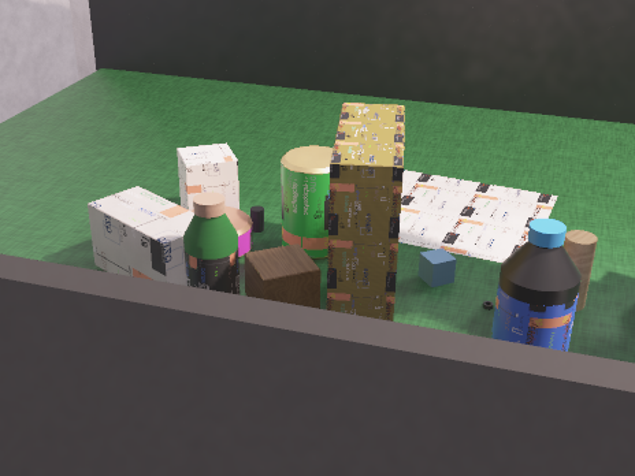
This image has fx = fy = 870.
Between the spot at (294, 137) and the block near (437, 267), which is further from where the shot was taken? The spot at (294, 137).
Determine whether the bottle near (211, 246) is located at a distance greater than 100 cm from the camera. No.
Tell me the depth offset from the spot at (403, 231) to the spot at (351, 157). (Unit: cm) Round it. -32 cm.
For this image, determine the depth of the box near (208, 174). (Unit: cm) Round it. 101 cm.
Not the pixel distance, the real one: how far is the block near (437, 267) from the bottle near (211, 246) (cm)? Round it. 25 cm.
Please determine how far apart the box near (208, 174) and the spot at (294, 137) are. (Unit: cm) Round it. 33 cm.
